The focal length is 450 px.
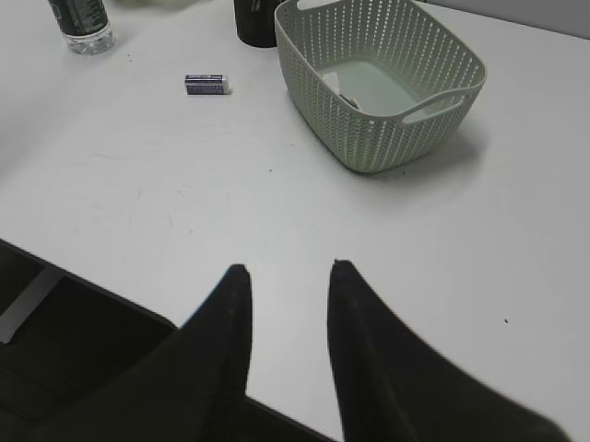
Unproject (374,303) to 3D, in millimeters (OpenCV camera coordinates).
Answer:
(16, 21, 95)

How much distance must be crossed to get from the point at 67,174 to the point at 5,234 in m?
0.079

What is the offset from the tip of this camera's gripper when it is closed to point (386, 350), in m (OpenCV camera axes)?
(0.017, 0.000, -0.043)

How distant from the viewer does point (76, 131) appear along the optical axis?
0.491 m

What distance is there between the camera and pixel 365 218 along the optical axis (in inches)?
16.47

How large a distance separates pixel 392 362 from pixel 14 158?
1.645ft

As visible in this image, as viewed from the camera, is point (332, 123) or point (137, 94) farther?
point (137, 94)

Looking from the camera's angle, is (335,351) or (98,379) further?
(98,379)

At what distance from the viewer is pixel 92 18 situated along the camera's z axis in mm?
548

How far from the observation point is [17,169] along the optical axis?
458mm

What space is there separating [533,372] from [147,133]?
0.418 m

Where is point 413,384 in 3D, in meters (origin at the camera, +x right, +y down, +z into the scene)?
(0.017, 0.027, 0.068)

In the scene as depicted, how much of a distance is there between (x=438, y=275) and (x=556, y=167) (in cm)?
18.9

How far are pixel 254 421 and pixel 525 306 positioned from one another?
0.753 feet

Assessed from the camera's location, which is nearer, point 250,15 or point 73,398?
point 250,15

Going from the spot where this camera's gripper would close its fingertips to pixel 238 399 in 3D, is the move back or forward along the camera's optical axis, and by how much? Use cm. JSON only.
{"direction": "back", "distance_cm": 2.3}

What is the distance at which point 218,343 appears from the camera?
81 mm

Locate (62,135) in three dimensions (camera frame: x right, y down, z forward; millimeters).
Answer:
(-250, -74, 487)

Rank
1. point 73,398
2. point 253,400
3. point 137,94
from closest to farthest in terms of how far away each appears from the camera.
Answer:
point 253,400 < point 137,94 < point 73,398

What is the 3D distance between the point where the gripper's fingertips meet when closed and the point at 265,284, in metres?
0.261

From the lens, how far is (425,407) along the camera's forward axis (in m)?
0.062

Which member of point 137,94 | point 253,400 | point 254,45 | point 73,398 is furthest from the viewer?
point 73,398

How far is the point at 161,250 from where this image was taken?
1.307ft

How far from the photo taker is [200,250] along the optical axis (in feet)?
1.305

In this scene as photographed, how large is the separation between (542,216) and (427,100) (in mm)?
156

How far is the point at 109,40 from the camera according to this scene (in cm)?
58.1

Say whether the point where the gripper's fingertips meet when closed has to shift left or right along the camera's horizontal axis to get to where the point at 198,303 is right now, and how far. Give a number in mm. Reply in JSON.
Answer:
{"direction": "left", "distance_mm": 78}
